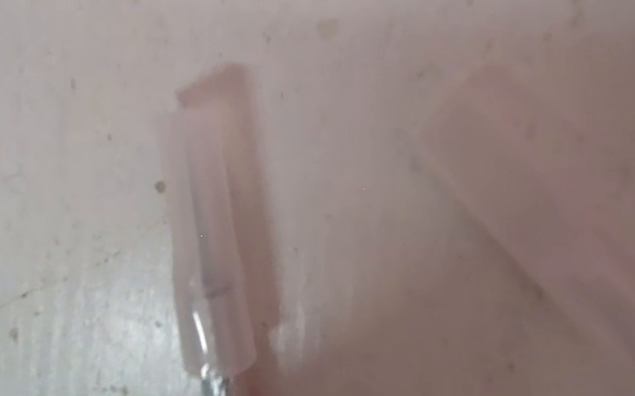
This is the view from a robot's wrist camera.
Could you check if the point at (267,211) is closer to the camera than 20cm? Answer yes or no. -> yes
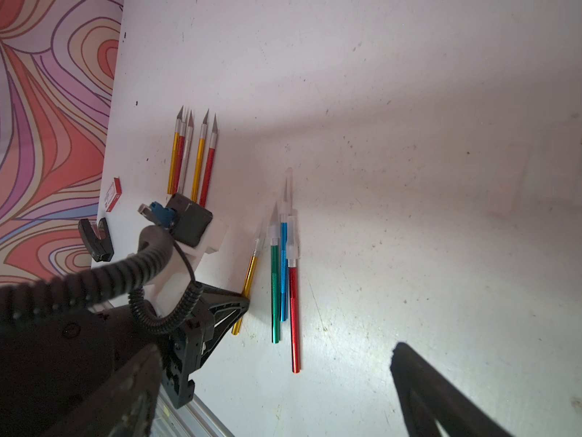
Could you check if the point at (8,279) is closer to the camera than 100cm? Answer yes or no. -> yes
